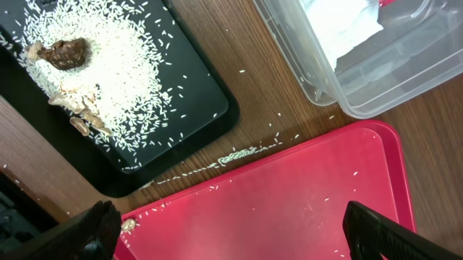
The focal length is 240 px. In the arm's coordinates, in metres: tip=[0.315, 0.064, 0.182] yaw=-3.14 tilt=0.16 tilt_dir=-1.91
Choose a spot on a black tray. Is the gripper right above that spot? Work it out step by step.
Black tray: pixel (210, 100)
Where the gripper would land: (223, 110)
Error right in the picture ≈ -0.015 m
Error up in the picture ≈ 0.012 m
Picture right, in the arm's axes = (cos(yaw), sin(yaw)) = (cos(-3.14), sin(-3.14)) = (-1.000, -0.002)
Picture up, in the arm's axes = (-sin(yaw), cos(yaw)) = (0.002, -1.000)
Move = error right × picture right + error up × picture up = -0.015 × (-1.000, -0.002) + 0.012 × (0.002, -1.000) = (0.015, -0.012) m
New position = tip + move = (0.315, 0.064) + (0.015, -0.012) = (0.330, 0.052) m
Length of the move = √(0.015² + (-0.012)²) = 0.019 m
Lined up (within 0.02 m)? 0.019 < 0.02, so yes
